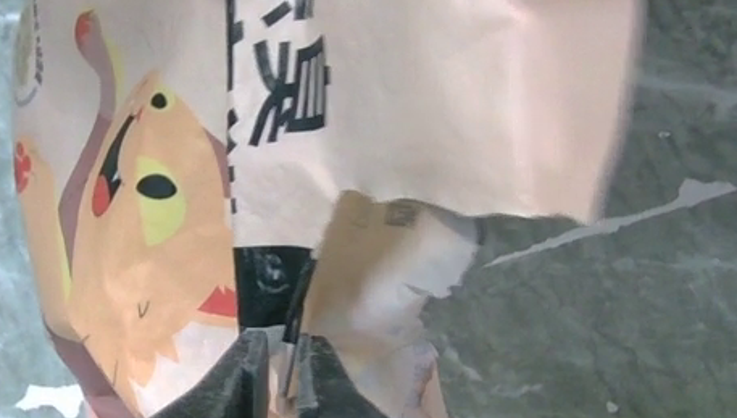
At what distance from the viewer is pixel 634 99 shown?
0.974 feet

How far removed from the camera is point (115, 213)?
0.692 ft

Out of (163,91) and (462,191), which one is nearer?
(462,191)

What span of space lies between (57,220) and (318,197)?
0.144 m

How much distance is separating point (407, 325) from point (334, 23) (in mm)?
71

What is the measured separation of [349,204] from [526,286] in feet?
0.553

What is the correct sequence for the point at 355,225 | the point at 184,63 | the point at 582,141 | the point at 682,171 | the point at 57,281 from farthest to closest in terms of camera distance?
the point at 682,171 → the point at 57,281 → the point at 184,63 → the point at 355,225 → the point at 582,141

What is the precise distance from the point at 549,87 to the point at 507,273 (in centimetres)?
18.3

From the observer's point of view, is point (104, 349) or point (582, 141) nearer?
point (582, 141)

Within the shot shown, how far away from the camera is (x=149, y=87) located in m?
0.212

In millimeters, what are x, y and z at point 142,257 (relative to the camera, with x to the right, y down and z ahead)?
(-68, 15, 206)

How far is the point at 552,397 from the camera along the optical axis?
285 mm

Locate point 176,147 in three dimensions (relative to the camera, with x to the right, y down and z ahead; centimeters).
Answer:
(-5.6, -1.8, 20.2)

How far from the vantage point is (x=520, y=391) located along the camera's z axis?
0.943ft

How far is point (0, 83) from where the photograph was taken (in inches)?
13.26

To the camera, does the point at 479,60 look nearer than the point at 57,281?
Yes

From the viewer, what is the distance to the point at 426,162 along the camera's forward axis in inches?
5.17

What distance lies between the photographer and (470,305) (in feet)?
0.966

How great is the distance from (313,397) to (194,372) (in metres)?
0.112

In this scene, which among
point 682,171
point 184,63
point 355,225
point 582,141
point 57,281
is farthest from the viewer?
point 682,171

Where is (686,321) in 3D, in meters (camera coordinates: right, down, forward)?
(0.124, 0.045, 0.283)

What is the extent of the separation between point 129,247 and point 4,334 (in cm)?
16.0

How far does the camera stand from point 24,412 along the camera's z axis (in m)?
0.314
